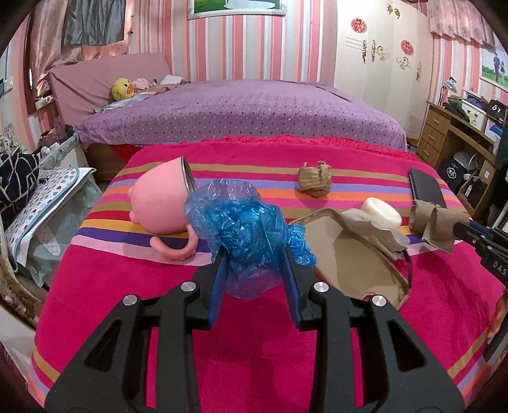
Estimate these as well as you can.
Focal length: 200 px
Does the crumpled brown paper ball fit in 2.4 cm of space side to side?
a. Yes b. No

b

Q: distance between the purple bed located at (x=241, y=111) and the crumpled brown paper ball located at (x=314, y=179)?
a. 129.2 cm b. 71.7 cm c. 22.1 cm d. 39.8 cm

b

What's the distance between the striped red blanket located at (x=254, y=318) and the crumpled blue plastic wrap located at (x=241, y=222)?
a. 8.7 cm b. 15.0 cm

a

